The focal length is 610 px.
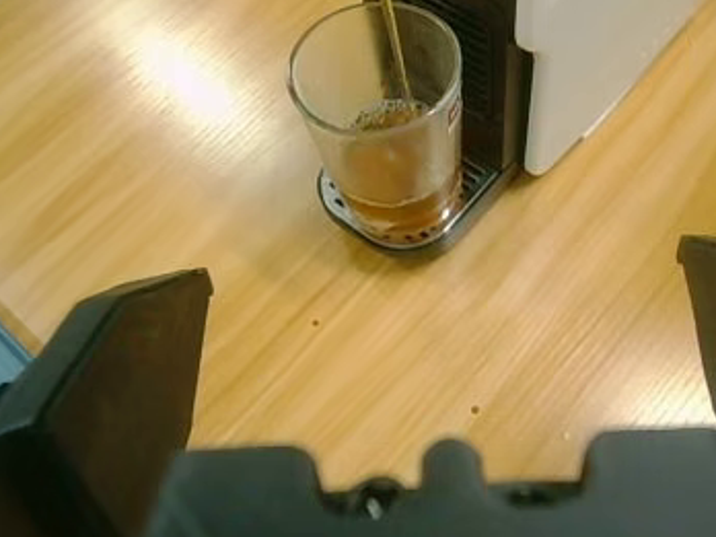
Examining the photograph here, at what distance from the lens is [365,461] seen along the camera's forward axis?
0.291 metres

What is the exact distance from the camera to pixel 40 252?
38.2 cm

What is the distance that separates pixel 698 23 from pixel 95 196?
392 mm

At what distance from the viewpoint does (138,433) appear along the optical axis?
95 mm

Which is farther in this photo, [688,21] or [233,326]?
[688,21]

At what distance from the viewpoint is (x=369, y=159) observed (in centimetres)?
26.6

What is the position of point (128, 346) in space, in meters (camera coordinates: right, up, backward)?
(-0.034, -0.012, -0.096)

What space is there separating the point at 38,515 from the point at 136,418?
0.019m

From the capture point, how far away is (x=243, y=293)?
346mm

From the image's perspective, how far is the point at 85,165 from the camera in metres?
0.408

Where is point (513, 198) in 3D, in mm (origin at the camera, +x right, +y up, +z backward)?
(89, 40, -345)

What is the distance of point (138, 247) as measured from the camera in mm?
372

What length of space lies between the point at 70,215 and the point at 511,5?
0.285 meters

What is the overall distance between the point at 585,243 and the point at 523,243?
3.4 centimetres

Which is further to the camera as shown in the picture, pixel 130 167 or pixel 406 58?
pixel 130 167

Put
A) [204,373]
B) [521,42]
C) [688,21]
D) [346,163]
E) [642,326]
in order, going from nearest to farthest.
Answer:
[521,42]
[346,163]
[642,326]
[204,373]
[688,21]

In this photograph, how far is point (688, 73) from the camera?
0.365m

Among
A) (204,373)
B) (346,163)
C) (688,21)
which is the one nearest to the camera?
(346,163)

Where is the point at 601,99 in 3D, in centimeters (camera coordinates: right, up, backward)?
(13.8, 9.6, -33.9)

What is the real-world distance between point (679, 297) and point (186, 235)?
10.87 inches

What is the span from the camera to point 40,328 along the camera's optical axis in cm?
35.6

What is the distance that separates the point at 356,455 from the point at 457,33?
0.198 meters

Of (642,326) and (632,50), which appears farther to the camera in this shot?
(632,50)
